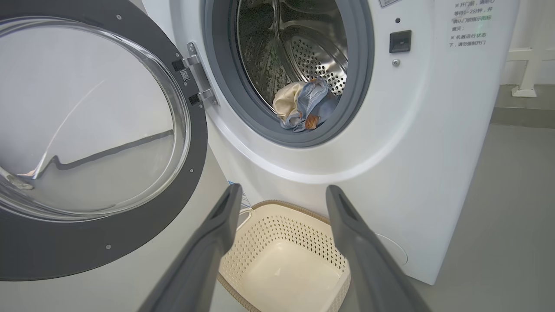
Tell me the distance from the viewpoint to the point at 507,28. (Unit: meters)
0.158 m
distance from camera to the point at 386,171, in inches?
11.8 in
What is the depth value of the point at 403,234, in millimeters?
341 mm
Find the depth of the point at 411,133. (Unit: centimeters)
25.1 cm
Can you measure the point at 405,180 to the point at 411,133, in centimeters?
7.3 cm
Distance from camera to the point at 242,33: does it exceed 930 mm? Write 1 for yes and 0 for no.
0
